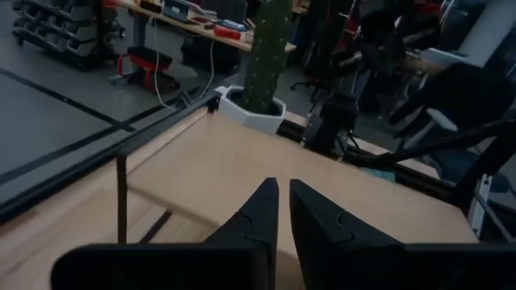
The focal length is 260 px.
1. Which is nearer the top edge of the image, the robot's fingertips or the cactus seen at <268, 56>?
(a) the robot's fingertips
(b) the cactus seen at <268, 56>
b
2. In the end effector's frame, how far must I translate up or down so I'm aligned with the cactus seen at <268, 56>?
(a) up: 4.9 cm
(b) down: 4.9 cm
a
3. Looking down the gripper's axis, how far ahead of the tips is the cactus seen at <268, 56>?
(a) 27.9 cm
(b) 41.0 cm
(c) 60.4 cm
b
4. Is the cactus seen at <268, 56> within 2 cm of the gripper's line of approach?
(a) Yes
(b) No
b
